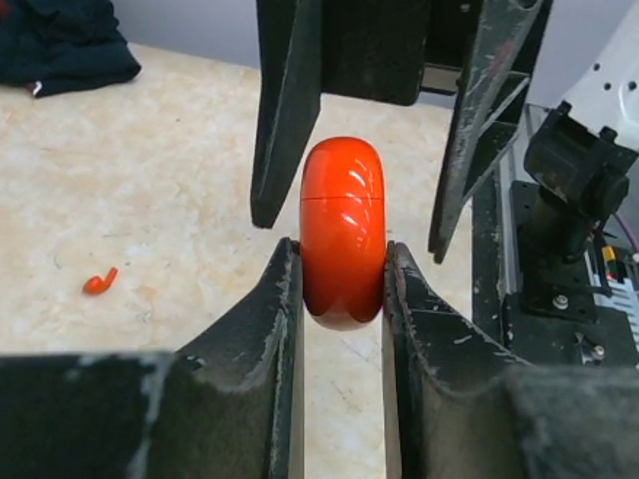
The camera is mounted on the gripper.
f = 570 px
the orange charging case aperture needed (millimetres): 19
approx. length of the orange charging case (millimetres): 45
